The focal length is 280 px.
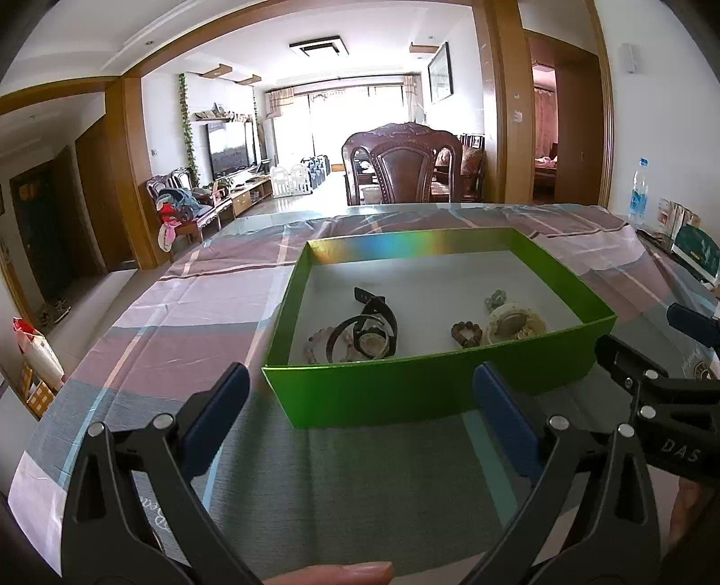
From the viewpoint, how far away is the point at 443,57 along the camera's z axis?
9.148 feet

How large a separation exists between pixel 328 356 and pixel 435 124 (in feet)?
16.033

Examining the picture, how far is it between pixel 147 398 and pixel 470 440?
1.019 feet

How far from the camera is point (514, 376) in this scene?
171mm

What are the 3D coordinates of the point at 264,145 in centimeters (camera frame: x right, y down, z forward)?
(-201.1, -295.7, 504.0)

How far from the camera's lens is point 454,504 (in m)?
0.130

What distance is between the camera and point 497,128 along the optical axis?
1.777m

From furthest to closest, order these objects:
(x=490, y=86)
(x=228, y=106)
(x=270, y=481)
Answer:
(x=228, y=106) → (x=490, y=86) → (x=270, y=481)

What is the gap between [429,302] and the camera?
0.320 meters

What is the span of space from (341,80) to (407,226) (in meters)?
5.739

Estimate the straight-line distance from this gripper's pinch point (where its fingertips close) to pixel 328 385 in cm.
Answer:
4.6

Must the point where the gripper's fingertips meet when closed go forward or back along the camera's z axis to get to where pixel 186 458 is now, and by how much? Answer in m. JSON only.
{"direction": "back", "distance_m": 0.076}

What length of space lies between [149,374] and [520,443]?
1.141ft

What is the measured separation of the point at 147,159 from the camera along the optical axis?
2171 mm

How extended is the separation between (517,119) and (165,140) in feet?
12.436

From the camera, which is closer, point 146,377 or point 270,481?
point 270,481

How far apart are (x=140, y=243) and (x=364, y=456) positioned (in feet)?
11.175

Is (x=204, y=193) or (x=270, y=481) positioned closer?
(x=270, y=481)

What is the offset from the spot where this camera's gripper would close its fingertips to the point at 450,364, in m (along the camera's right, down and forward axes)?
(0.055, 0.013, 0.027)

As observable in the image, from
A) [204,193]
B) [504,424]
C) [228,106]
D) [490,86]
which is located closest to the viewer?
[504,424]

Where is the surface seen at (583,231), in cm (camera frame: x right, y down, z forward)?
(54.1, -13.2, 50.1)

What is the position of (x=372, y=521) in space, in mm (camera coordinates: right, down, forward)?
(8, 148, 127)

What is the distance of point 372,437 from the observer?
0.607ft

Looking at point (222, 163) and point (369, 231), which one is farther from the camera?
point (222, 163)

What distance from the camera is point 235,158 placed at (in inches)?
158.99

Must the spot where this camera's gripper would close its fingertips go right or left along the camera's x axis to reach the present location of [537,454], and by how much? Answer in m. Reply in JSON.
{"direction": "right", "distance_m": 0.049}

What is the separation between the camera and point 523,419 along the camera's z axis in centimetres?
6.6
